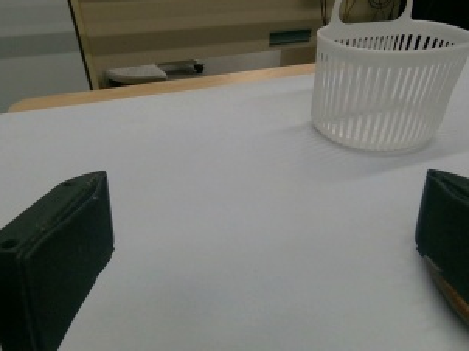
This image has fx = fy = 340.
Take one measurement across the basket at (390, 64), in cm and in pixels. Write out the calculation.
Actual size ≈ 12.7 cm
Edges: (316, 37), (451, 94)
Size in the image = √((451 - 316)² + (94 - 37)²) = 147 px
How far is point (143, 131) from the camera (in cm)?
34.8
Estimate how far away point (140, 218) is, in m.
0.242
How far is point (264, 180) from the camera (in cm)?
27.8
